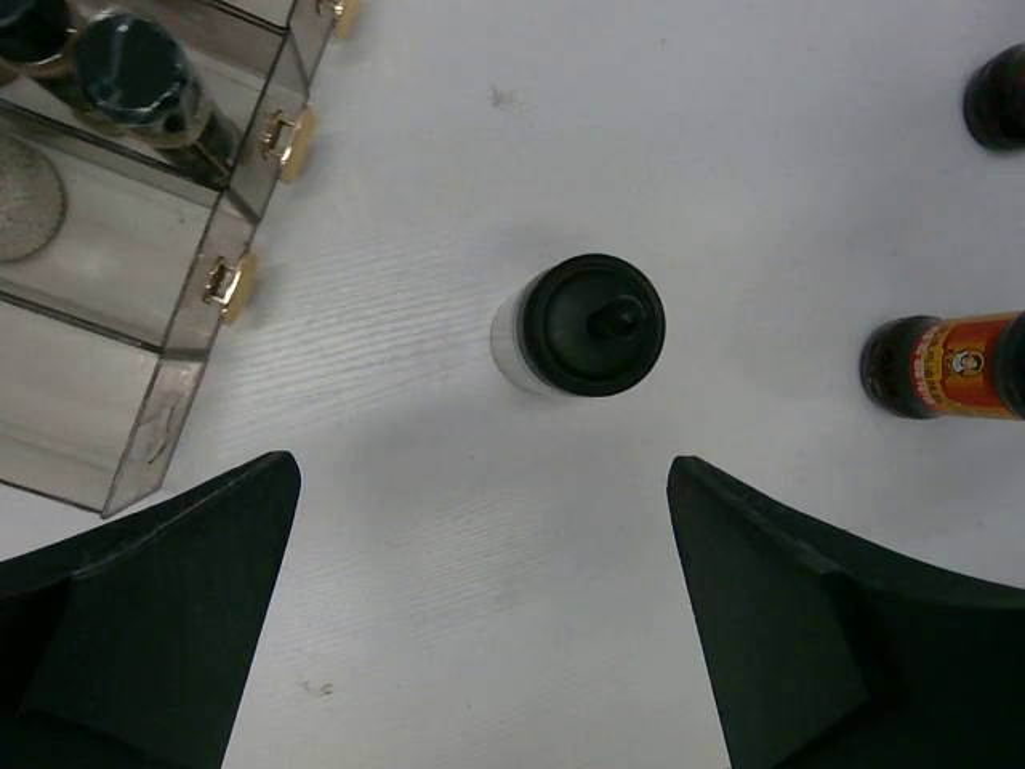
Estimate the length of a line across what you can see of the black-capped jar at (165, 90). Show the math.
Actual size: about 3.6 cm
Edge pixels: (135, 133), (188, 59)
Size in pixels = sqrt((188 - 135)^2 + (133 - 59)^2) = 91 px
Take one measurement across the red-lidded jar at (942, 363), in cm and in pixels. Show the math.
Actual size: about 5.4 cm
Edge pixels: (942, 319), (942, 414)
Size in pixels = 414 - 319 = 95 px
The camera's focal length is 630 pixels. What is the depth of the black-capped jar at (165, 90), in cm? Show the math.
Distance = focal length * actual size / size in pixels = 630 * 3.6 / 91 = 24.9 cm
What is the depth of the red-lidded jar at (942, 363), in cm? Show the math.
Distance = focal length * actual size / size in pixels = 630 * 5.4 / 95 = 35.8 cm
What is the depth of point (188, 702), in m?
0.100
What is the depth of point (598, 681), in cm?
38.0
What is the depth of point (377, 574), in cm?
35.8
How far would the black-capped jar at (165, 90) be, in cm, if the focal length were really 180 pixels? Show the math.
Distance = focal length * actual size / size in pixels = 180 * 3.6 / 91 = 7.1 cm
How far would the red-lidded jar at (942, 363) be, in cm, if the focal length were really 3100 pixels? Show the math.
Distance = focal length * actual size / size in pixels = 3100 * 5.4 / 95 = 176.2 cm
